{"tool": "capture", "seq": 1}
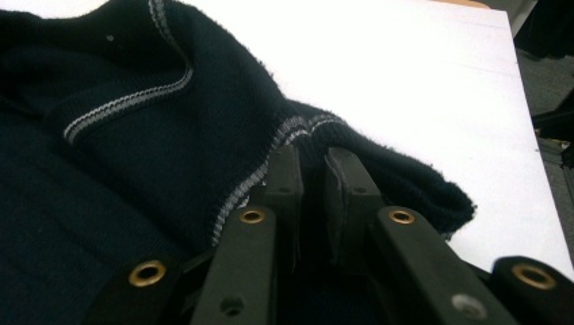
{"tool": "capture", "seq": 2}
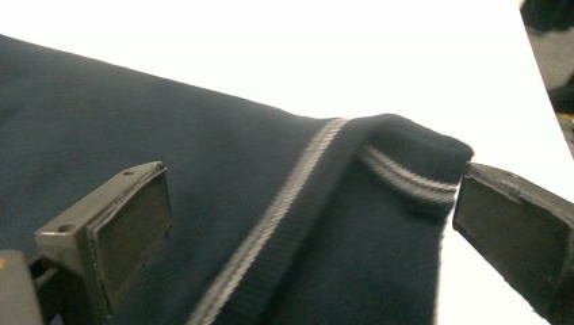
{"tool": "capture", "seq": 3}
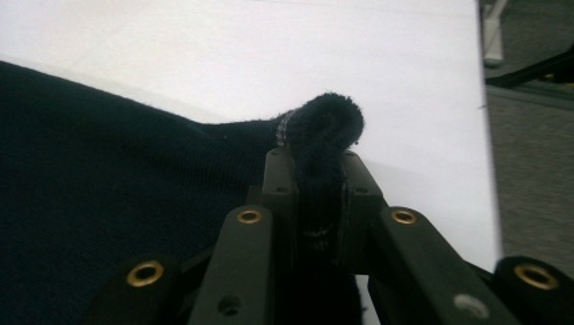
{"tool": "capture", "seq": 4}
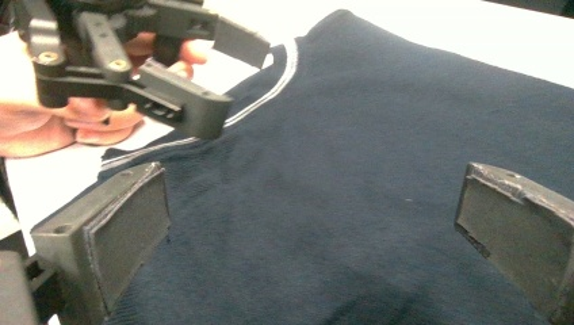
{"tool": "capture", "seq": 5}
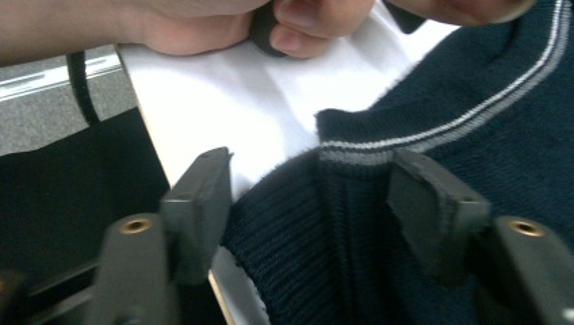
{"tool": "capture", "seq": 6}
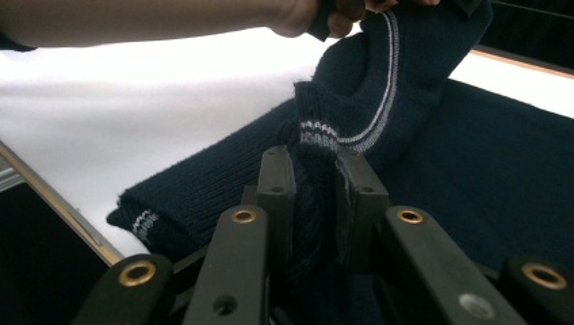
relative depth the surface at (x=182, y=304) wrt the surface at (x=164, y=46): -29.7cm.
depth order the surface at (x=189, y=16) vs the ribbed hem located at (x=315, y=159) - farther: The surface at (x=189, y=16).
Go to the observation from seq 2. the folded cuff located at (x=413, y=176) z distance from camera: 13.8cm.
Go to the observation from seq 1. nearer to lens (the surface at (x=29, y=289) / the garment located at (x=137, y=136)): The surface at (x=29, y=289).
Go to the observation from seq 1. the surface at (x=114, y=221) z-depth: 14.7cm.
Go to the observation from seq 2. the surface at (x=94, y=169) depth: 16.1cm.
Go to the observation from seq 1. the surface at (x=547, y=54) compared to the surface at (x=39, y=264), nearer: The surface at (x=39, y=264).
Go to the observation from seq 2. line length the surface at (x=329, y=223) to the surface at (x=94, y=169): 13.0cm.
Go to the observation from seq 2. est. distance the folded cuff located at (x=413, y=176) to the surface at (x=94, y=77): 22.4cm.
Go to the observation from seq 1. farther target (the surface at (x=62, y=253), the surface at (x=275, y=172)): The surface at (x=62, y=253).
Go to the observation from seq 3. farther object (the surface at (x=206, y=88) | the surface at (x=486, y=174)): The surface at (x=206, y=88).
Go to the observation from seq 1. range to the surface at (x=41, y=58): 20.7cm.
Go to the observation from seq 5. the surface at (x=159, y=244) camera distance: 6.0cm.
